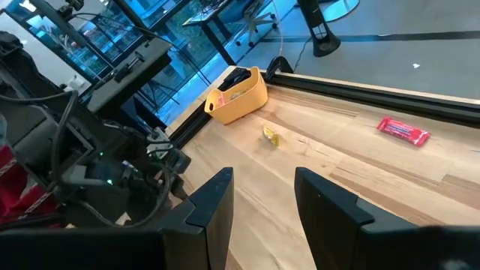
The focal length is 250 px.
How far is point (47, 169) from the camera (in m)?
0.308
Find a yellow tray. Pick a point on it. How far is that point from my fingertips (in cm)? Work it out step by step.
Where the fingertips would meet: pixel (268, 177), depth: about 10.9 cm
Yellow tray: pixel (238, 106), depth: about 56.5 cm
Forward = object depth - fingertip depth = 56.5 - 10.9 = 45.6 cm
Right of the fingertips: about -2.5 cm
Down from the fingertips: about -8.7 cm
Distance = sqrt(forward^2 + right^2 + down^2) = sqrt(45.6^2 + (-2.5)^2 + (-8.7)^2) = 46.5 cm
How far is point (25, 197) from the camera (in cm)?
180.7
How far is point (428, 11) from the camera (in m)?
1.797
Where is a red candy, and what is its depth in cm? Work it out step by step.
Position in the image: (391, 127)
Edge pixels: (380, 123), (425, 140)
Apparent span = sqrt((425 - 380)^2 + (140 - 123)^2) = 48 px
True span: about 6.1 cm
Depth = focal length * true span / apparent span = 250 * 6.1 / 48 = 31.8 cm
